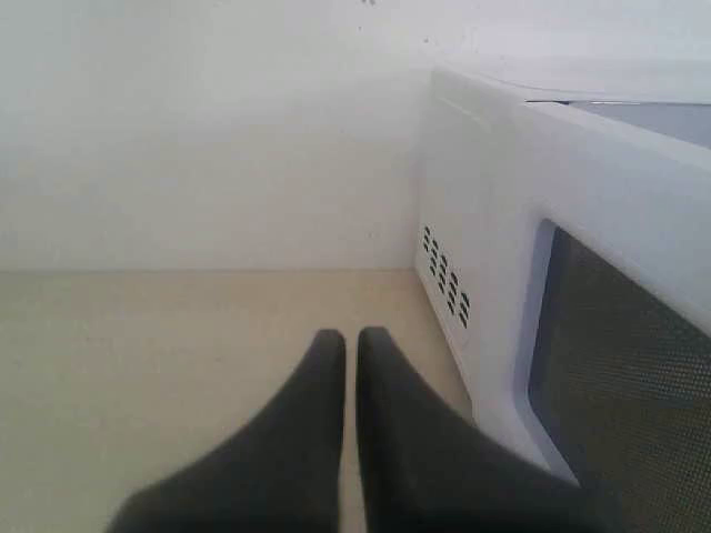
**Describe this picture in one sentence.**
Two dark gripper fingers point over a plain, pale beige surface, with a white wall behind and a white appliance that looks like a microwave on the right.

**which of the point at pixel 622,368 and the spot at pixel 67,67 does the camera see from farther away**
the spot at pixel 67,67

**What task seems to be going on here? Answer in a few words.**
Unclear; nothing is being held.

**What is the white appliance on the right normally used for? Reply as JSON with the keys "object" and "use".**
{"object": "what looks like a microwave oven", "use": "heating food and drinks"}

